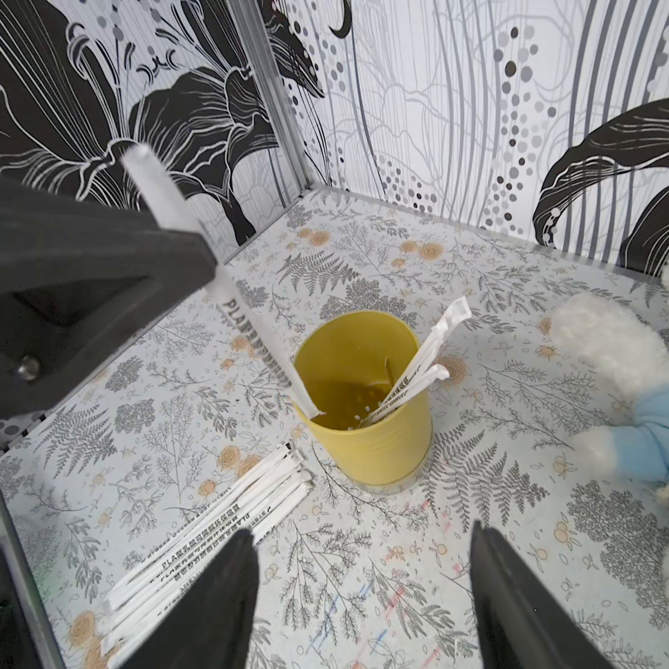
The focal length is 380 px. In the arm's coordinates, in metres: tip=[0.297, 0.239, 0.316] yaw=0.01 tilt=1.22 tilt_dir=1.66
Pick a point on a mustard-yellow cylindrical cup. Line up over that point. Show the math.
Mustard-yellow cylindrical cup: pixel (374, 446)
Spot straight below the gripper: (442, 660)
Offset right in the image ≈ -0.030 m
Offset up in the image ≈ 0.113 m
Image right, in the arm's axes = (cos(yaw), sin(yaw)) = (cos(0.01), sin(0.01)) = (1.000, 0.010)
Image up, in the arm's axes = (-sin(yaw), cos(yaw)) = (-0.010, 1.000)
Move = offset right × image right + offset up × image up = -0.030 × (1.000, 0.010) + 0.113 × (-0.010, 1.000) = (-0.031, 0.113) m
Goal = tip + move = (0.297, 0.239) + (-0.031, 0.113) = (0.266, 0.352) m
Length of the move = √((-0.031)² + 0.113²) = 0.117 m
Lined up to begin with (within 0.02 m)? 0.117 ≥ 0.02, so no
